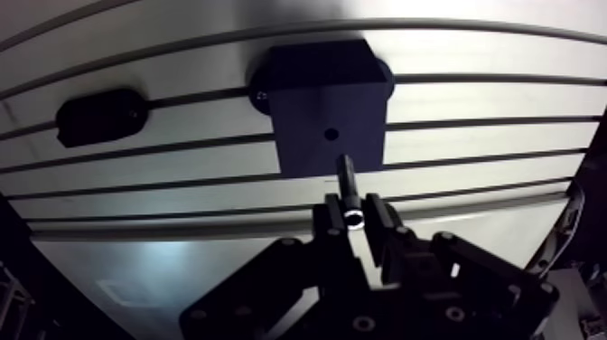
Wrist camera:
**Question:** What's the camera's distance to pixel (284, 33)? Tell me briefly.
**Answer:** 0.251 meters.

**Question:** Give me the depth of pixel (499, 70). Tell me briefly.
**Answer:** I'd say 0.261 meters.

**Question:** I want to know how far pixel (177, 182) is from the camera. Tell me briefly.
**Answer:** About 0.363 meters from the camera.

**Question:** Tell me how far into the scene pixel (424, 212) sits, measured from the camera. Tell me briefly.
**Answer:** Approximately 0.390 meters.

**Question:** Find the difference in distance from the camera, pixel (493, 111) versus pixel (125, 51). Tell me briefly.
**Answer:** About 0.042 meters.

